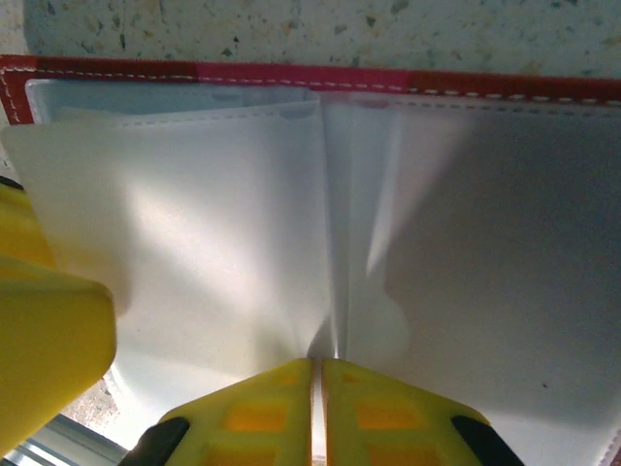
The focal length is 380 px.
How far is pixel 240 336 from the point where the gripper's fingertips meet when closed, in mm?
22

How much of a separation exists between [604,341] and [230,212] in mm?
74

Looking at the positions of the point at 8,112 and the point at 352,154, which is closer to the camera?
the point at 352,154

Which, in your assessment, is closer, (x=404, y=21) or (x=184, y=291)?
(x=404, y=21)

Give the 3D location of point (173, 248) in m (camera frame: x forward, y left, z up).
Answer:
(0.092, 0.034, -0.003)

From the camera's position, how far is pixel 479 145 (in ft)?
0.20

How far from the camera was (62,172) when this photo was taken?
9.6 centimetres

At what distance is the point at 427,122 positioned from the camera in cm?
6.2

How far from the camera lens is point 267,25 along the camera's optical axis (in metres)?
0.07

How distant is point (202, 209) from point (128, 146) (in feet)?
0.07

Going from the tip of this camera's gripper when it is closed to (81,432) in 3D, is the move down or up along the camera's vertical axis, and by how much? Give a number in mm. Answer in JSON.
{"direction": "down", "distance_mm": 62}

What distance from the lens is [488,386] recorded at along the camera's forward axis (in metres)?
0.08

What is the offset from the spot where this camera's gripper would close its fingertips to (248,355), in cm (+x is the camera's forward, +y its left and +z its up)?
(0.7, 1.8, 0.3)

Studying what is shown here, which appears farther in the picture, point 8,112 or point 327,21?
point 8,112

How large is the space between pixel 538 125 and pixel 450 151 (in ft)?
0.04

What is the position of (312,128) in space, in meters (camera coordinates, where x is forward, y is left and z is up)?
(0.070, 0.000, 0.020)

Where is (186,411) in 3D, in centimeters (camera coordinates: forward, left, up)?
(6.6, 2.2, -3.0)

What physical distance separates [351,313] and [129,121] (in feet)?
0.21

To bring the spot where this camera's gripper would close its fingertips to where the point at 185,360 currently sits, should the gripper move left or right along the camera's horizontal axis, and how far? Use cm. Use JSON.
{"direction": "left", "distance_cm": 3.8}

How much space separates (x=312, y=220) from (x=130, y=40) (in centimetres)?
5.6

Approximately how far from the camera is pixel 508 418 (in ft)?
0.26

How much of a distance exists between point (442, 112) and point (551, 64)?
17 mm

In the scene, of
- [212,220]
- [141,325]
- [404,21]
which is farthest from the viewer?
[141,325]

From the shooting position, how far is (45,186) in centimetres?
10.2

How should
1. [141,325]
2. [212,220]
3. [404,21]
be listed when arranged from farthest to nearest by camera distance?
[141,325] > [212,220] > [404,21]

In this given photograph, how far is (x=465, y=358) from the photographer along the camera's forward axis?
0.252 feet

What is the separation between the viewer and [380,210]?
2.77 inches
